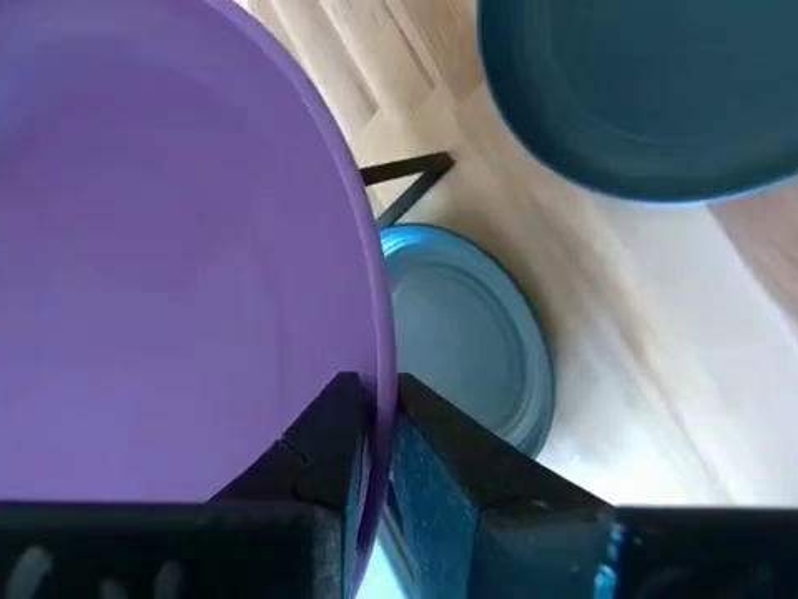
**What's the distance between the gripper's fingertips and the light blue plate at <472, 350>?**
Roughly 0.283 meters

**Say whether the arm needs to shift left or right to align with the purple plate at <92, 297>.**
Left

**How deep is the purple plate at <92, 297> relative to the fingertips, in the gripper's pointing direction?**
Roughly 0.049 meters

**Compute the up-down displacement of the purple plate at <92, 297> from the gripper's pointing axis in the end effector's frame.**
Up by 0.005 meters

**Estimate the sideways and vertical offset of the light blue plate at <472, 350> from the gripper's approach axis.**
Right by 0.088 meters and down by 0.104 meters

